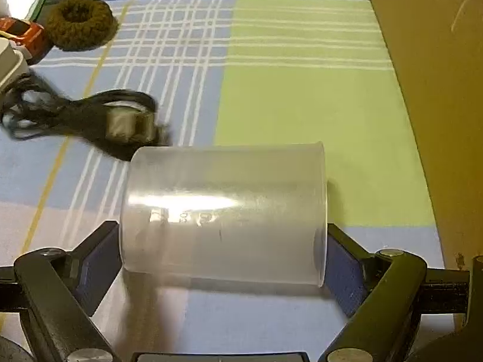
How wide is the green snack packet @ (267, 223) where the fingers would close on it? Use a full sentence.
I can't find the green snack packet in this picture.
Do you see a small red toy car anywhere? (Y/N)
Y
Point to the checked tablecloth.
(280, 47)
